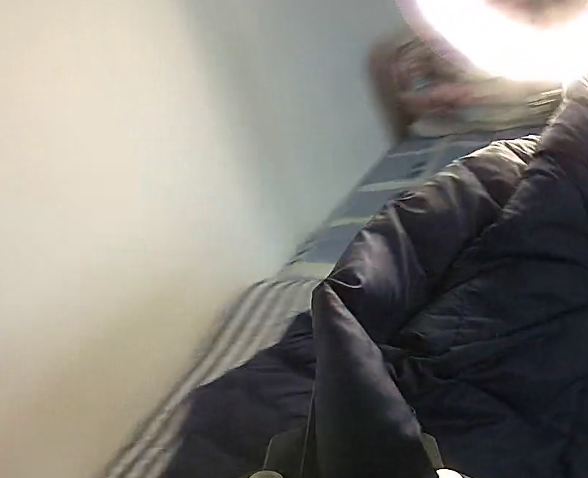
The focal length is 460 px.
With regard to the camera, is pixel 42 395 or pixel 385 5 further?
pixel 385 5

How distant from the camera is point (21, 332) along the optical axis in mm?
370

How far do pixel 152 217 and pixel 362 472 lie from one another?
49.7 centimetres

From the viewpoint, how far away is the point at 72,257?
43.3 cm

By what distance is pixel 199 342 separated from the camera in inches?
22.63

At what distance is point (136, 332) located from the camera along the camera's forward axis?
49.5 cm

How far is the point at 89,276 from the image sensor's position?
44.9 cm

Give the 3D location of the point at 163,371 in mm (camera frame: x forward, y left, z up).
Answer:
(518, 158, -155)

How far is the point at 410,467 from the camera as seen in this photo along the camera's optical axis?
0.252 ft

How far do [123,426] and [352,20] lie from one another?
0.950 m

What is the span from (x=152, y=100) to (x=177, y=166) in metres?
0.092

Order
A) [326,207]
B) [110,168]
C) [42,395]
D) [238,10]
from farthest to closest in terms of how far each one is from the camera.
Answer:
[326,207]
[238,10]
[110,168]
[42,395]

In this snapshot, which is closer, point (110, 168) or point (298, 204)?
point (110, 168)

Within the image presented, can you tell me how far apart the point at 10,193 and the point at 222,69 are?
394 mm

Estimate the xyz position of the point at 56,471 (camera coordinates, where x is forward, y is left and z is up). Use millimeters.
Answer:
(368, 241, -223)

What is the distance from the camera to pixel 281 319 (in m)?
0.541

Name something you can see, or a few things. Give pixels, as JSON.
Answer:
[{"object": "jacket", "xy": [526, 293]}]

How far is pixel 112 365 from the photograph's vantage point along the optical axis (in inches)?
17.98
